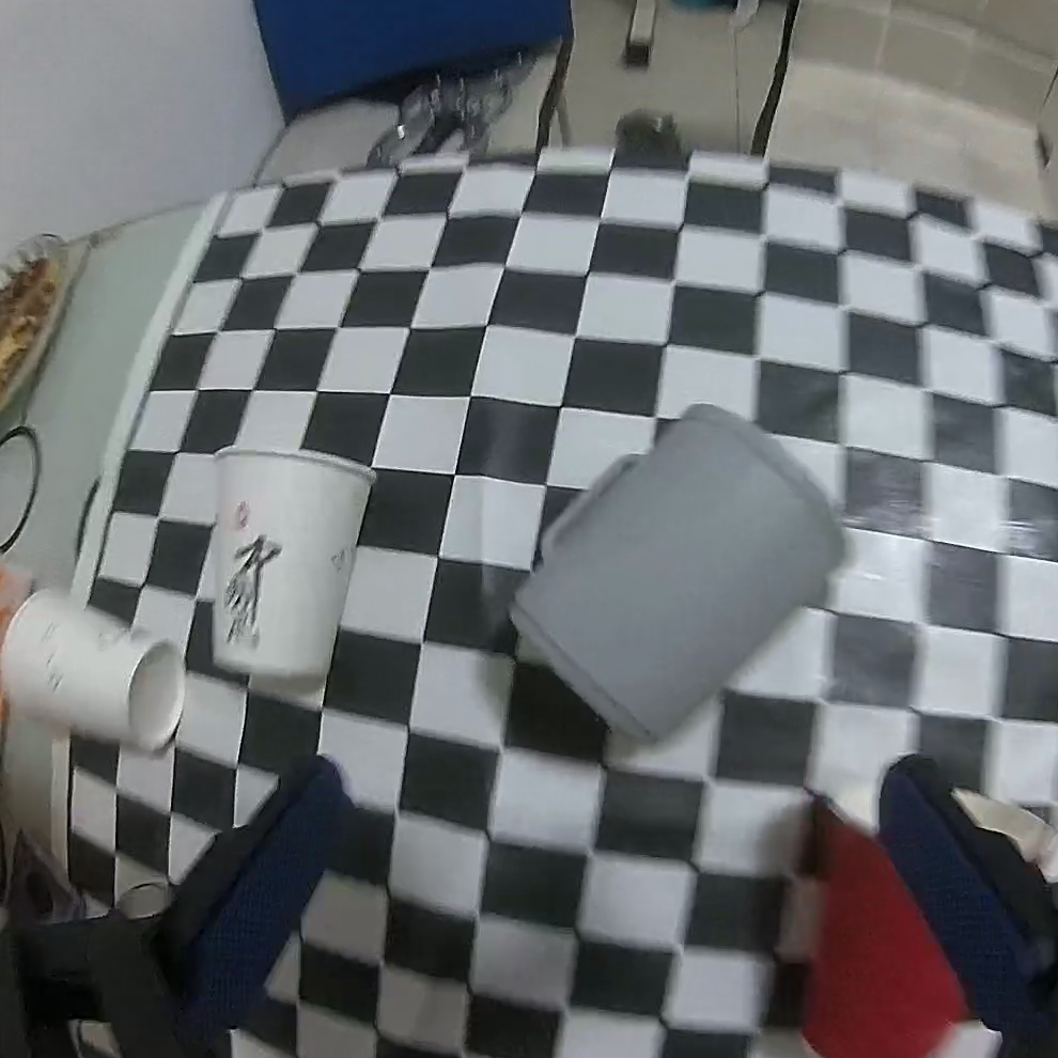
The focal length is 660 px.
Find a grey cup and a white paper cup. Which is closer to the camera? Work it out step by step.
Grey cup: at (689, 550), depth ≈ 21.1 cm
White paper cup: at (285, 531), depth ≈ 23.7 cm
Comparison: 21.1 < 23.7
Answer: grey cup
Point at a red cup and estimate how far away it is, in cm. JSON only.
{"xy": [885, 999], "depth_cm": 18.9}
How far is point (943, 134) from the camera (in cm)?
69.1
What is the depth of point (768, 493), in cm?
20.9
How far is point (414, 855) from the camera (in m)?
0.271
